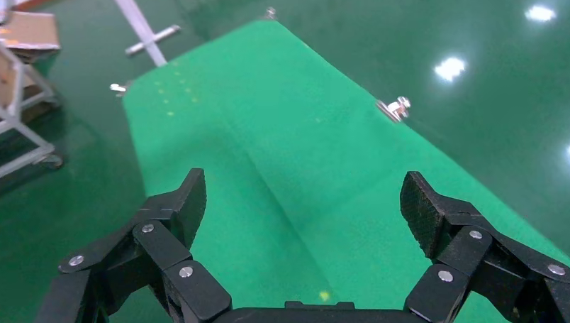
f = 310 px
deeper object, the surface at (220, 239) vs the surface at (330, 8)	The surface at (330, 8).
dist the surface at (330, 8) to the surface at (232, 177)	203.6 centimeters.
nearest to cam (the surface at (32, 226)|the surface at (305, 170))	The surface at (305, 170).
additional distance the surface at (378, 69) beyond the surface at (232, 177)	105.0 centimeters.
